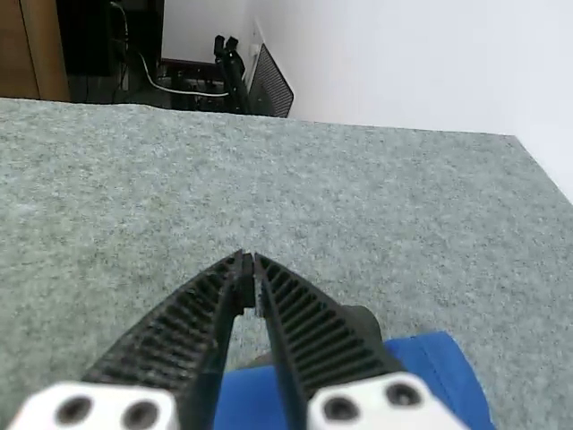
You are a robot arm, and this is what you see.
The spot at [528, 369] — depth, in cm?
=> 25.5 cm
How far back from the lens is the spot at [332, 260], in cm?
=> 27.6 cm
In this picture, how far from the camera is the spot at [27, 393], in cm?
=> 18.5 cm
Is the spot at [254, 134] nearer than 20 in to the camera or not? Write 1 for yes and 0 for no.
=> 1
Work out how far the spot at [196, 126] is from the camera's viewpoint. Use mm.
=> 332 mm
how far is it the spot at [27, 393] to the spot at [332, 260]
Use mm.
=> 183 mm
